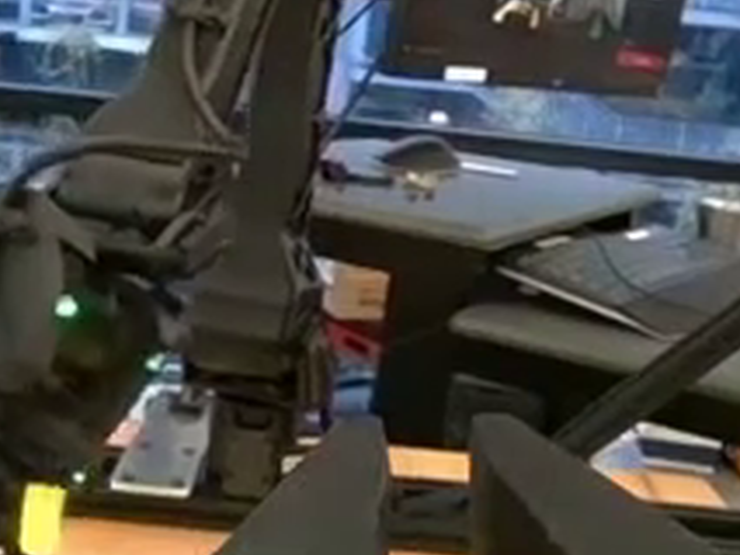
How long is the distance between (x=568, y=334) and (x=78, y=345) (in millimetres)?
672

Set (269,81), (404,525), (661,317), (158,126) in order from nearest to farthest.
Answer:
(158,126) < (269,81) < (404,525) < (661,317)

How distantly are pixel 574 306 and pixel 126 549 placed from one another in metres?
0.561

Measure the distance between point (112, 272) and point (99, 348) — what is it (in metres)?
0.031

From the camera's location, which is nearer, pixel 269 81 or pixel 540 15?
pixel 269 81

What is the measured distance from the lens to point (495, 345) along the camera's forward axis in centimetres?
103.5

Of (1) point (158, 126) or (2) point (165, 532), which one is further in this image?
(2) point (165, 532)

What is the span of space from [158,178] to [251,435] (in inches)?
10.77

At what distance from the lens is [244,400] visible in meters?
0.713

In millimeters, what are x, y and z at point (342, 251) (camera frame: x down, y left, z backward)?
(-26, 29, -1112)

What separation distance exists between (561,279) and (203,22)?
63.9 cm

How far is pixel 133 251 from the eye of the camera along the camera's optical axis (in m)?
0.444

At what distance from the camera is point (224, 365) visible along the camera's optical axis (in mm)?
694

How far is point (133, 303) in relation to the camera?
17.68 inches

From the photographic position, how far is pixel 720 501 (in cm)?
79.2

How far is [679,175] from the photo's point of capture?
348.3 centimetres

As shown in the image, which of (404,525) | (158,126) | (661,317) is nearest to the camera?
(158,126)

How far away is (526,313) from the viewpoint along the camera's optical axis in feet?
3.520

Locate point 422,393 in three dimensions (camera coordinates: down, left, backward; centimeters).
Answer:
(11.2, -4.8, -109.6)

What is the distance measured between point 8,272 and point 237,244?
0.839 ft

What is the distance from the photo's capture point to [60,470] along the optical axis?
1.465 ft

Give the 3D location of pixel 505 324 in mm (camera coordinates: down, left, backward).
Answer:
(43, -123, -1053)
